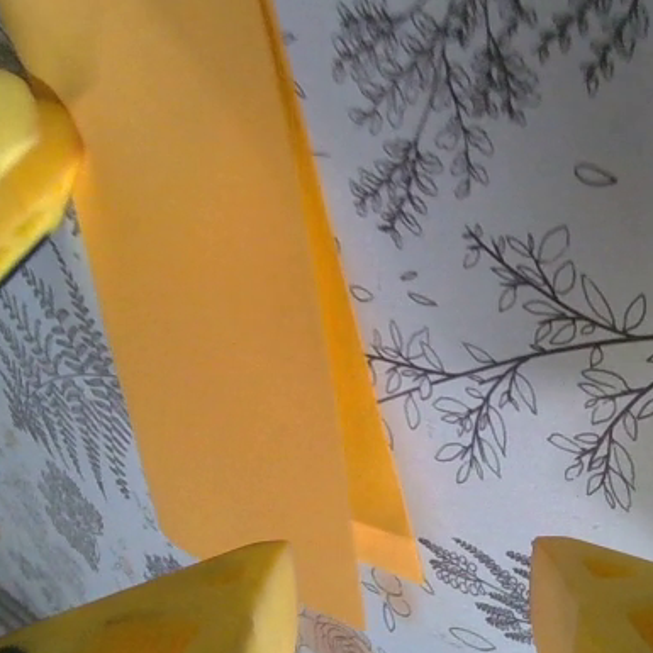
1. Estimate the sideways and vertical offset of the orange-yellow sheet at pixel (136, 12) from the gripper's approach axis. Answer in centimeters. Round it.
The gripper should go 6cm left and 7cm up.
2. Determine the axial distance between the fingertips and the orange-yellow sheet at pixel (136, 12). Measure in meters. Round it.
About 0.08m.
